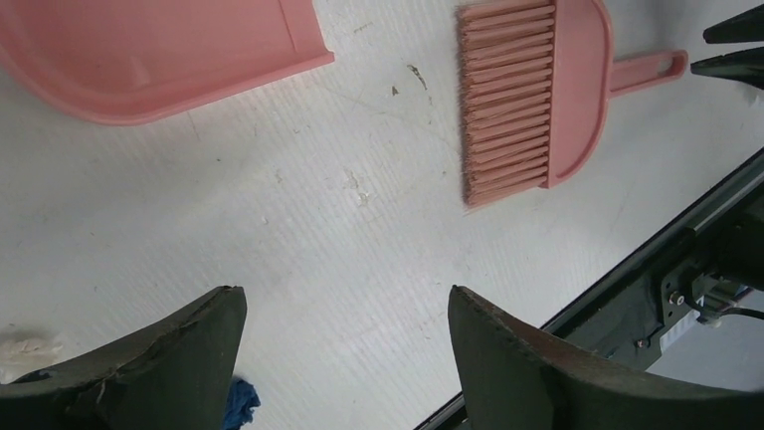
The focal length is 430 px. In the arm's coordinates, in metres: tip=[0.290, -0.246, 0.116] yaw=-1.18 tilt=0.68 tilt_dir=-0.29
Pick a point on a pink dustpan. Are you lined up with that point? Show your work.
Pink dustpan: at (139, 50)
Spot straight below the gripper: (262, 218)
Error right in the picture ≈ -0.049 m
Error up in the picture ≈ 0.082 m
Picture right, in the arm's axes = (cos(yaw), sin(yaw)) = (cos(-1.18), sin(-1.18)) = (0.381, -0.925)
Picture up, in the arm's axes = (-sin(yaw), cos(yaw)) = (0.925, 0.381)
Move = error right × picture right + error up × picture up = -0.049 × (0.381, -0.925) + 0.082 × (0.925, 0.381) = (0.057, 0.077) m
New position = tip + move = (0.290, -0.246) + (0.057, 0.077) = (0.347, -0.169) m
Distance to move = √(0.057² + 0.077²) = 0.096 m
Lined up (within 0.02 m)? 0.096 ≥ 0.02, so no
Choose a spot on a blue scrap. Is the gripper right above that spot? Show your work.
Blue scrap: at (239, 406)
Spot straight below the gripper: (262, 218)
Error right in the picture ≈ -0.026 m
Error up in the picture ≈ -0.105 m
Picture right, in the arm's axes = (cos(yaw), sin(yaw)) = (cos(-1.18), sin(-1.18)) = (0.381, -0.925)
Picture up, in the arm's axes = (-sin(yaw), cos(yaw)) = (0.925, 0.381)
Move = error right × picture right + error up × picture up = -0.026 × (0.381, -0.925) + (-0.105) × (0.925, 0.381) = (-0.107, -0.016) m
New position = tip + move = (0.290, -0.246) + (-0.107, -0.016) = (0.183, -0.262) m
Distance to move = √((-0.107)² + (-0.016)²) = 0.108 m
Lined up (within 0.02 m)? 0.108 ≥ 0.02, so no
